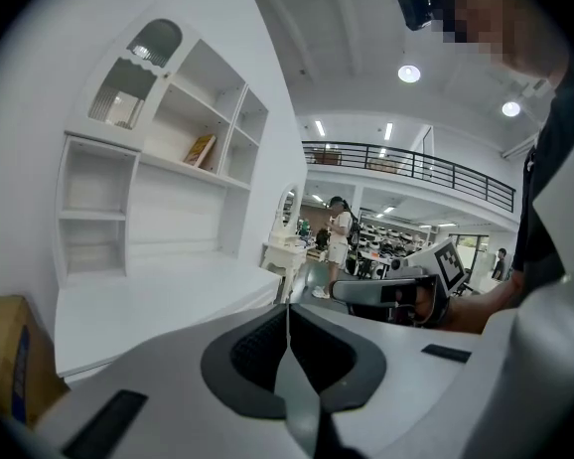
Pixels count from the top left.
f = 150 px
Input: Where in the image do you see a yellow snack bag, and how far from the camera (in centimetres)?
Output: I can't find the yellow snack bag in this picture.
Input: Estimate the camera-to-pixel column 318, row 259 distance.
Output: Somewhere near 205 centimeters.
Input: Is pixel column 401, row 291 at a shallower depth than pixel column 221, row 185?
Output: yes
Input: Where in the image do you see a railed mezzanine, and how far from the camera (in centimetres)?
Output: column 406, row 158, 349 centimeters
